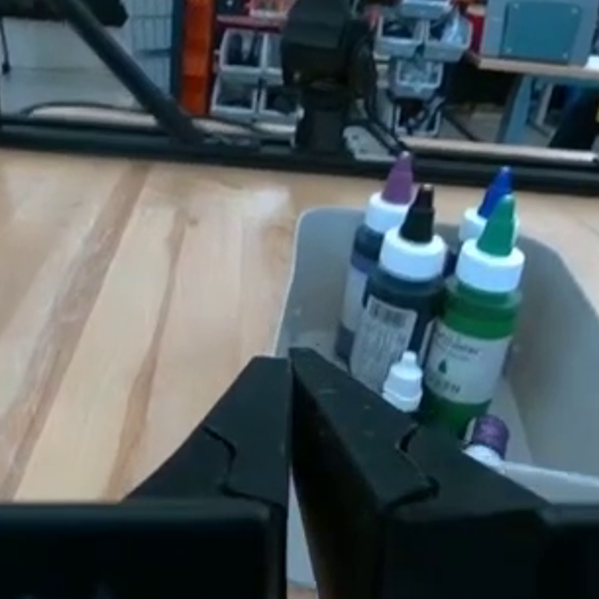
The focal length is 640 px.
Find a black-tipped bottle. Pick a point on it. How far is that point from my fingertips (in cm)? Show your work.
Where the fingertips would meet: at (287, 371), depth ≈ 10.9 cm
Black-tipped bottle: at (407, 279), depth ≈ 28.8 cm
Ahead = object depth − fingertip depth = 28.8 − 10.9 = 17.9 cm
Right of the fingertips ≈ 7.1 cm
Down from the fingertips ≈ -1.1 cm
Distance = √(ahead² + right² + down²) = √(17.9² + 7.1² + (-1.1)²) = 19.3 cm
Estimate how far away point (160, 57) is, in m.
2.511
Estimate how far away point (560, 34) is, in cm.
205.4
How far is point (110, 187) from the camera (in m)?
0.588
